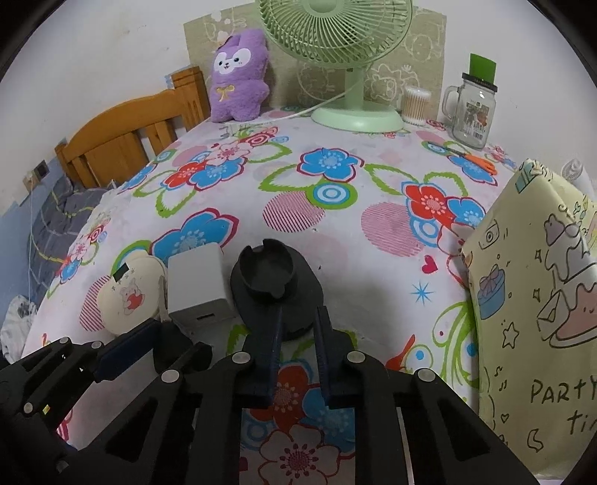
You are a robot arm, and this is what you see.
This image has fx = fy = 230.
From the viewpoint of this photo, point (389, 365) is 4.3 in away.
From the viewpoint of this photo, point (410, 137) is 12.0 in away.
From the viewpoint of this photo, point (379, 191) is 8.2 in away.
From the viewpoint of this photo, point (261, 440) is 3.5 in away.
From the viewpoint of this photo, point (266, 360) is 3.1 in away.
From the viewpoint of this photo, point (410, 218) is 7.2 in away.
